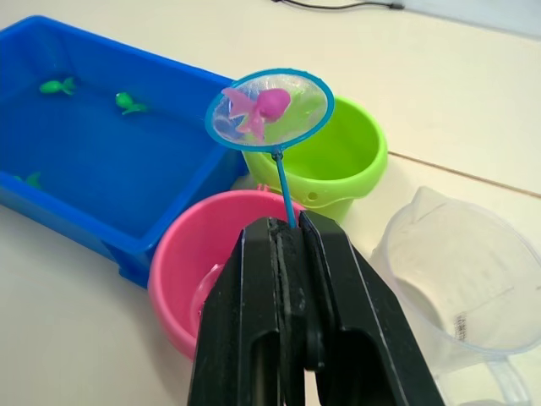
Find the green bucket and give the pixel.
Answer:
(342, 165)

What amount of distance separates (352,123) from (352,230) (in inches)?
3.65

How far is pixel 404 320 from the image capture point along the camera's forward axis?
5.9 cm

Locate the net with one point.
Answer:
(268,106)

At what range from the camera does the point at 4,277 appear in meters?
0.259

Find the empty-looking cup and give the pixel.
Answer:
(461, 274)

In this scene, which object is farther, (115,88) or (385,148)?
(115,88)

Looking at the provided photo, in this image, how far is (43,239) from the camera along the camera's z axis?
27.8 cm

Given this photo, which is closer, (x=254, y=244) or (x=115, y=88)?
(x=254, y=244)

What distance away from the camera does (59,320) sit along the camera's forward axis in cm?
24.4

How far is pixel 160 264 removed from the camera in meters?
0.187

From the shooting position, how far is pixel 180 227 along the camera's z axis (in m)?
0.204

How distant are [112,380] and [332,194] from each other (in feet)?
0.651

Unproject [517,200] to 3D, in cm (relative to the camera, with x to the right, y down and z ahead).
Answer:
(25.7, 0.0, 34.0)

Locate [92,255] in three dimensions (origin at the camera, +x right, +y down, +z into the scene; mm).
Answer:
(-148, 45, 273)

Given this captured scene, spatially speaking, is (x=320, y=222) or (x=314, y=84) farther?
(x=314, y=84)

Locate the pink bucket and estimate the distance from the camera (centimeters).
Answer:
(198,282), 23.4 centimeters

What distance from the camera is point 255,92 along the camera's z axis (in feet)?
0.650

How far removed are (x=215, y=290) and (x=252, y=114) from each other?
0.144m

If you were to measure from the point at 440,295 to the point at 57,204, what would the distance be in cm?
29.0

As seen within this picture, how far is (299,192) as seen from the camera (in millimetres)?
226
